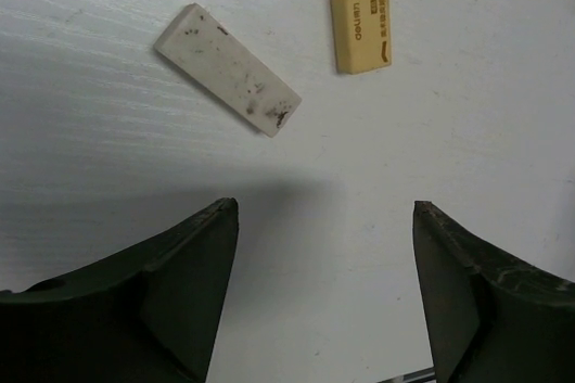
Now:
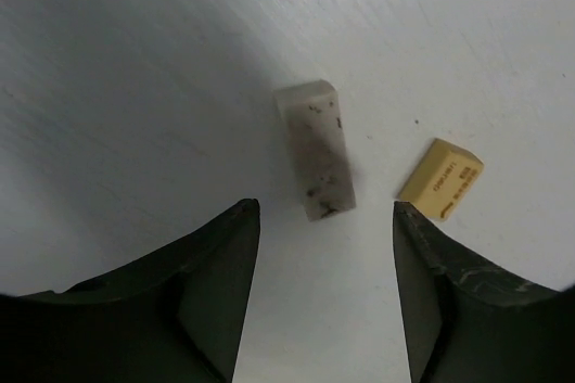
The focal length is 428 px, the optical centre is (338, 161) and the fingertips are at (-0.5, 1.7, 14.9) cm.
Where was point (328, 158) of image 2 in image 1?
[240, 68]
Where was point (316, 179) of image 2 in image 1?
[244, 95]
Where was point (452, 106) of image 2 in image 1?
out of view
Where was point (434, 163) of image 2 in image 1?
[342, 16]
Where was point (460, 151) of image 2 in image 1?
out of view
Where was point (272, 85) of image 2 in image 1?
[146, 39]
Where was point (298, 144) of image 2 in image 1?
[202, 73]
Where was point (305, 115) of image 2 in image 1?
[187, 43]
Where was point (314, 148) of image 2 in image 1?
[219, 67]
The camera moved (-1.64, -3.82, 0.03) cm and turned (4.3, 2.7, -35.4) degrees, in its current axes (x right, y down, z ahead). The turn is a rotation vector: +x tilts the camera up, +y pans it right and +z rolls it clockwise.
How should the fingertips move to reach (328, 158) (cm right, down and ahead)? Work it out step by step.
In image 1: (240, 68)
Lens distortion: small
Corrected for the turn = (240, 68) rotated by (-4.3, -2.7, 35.4) degrees = (284, 54)
Shift in y = 54 - 158 = -104 px
Pixels from centre = 54 - 161 = -107 px
Depth = (focal length · move down - pixels from centre · move ahead) / shift = (428 · (-3.82) - (-107) · 0.03) / (-104) = (-1634.96 - (-3.21)) / (-104) = -1631.75 / (-104) = 15.7 cm
Right of the camera = (x - centre x) · depth / focal length = (328 - 338) · 15.7 / 428 = -0.4 cm
Down from the camera = (y - centre y) · depth / focal length = (158 - 161) · 15.7 / 428 = -0.1 cm
From the fingertips = (right, down, depth) - fingertips = (-0.4, -0.1, 15.7) - (-0.5, 1.7, 14.9) = (0.1, -1.8, 0.8) cm
Between the fingers? no
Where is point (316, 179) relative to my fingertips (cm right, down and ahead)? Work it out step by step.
In image 1: (244, 95)
Lens distortion: small
Corrected for the turn = (244, 95) rotated by (-4.3, -2.7, 35.4) degrees = (271, 77)
Shift in y = 77 - 179 = -102 px
Pixels from centre = 77 - 161 = -84 px
Depth = (focal length · move down - pixels from centre · move ahead) / shift = (428 · (-3.82) - (-84) · 0.03) / (-102) = (-1634.96 - (-2.52)) / (-102) = -1632.44 / (-102) = 16.0 cm
Right of the camera = (x - centre x) · depth / focal length = (316 - 338) · 16.0 / 428 = -0.8 cm
Down from the camera = (y - centre y) · depth / focal length = (179 - 161) · 16.0 / 428 = 0.7 cm
From the fingertips = (right, down, depth) - fingertips = (-0.8, 0.7, 16.0) - (-0.5, 1.7, 14.9) = (-0.3, -1.0, 1.1) cm
Between the fingers? maybe
